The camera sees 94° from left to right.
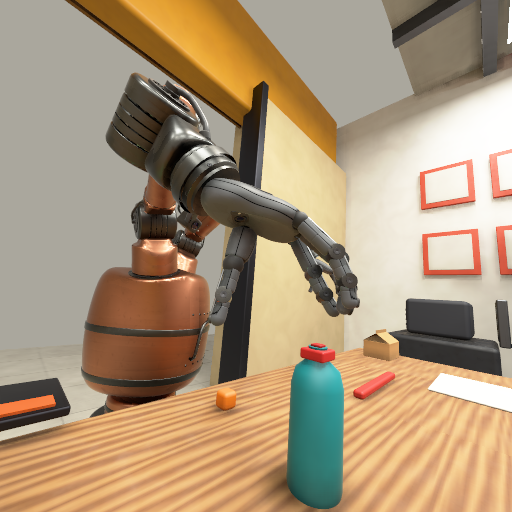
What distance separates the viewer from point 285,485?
30.0cm

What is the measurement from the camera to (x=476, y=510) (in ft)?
0.933

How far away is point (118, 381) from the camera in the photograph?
658mm

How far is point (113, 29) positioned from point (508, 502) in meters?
3.142

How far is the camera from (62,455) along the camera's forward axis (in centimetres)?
32.2

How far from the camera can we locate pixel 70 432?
372 mm

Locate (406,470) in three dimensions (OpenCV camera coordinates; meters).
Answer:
(0.219, 0.312, 0.345)

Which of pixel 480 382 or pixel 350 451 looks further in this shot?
pixel 480 382

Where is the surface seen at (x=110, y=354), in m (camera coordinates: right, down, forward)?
(-0.408, 0.276, 0.665)

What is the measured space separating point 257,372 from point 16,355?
3.183 m

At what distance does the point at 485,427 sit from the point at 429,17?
12.277 ft

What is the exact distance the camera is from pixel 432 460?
0.372m

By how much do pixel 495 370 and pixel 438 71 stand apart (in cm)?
380.9

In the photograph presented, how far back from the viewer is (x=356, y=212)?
12.894ft

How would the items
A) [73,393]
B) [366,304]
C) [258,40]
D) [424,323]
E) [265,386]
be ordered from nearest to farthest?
1. [265,386]
2. [424,323]
3. [73,393]
4. [258,40]
5. [366,304]

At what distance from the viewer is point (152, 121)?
20.9 centimetres

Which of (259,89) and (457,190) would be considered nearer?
(259,89)

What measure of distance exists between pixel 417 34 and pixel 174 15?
8.508 ft

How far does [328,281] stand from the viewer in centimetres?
347.2

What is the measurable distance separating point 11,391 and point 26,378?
2887 mm

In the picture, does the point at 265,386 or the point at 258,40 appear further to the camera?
the point at 258,40

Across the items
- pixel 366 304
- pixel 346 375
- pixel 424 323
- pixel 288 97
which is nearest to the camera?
pixel 346 375

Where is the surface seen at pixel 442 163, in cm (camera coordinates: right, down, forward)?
(252.2, -125.1, 320.9)
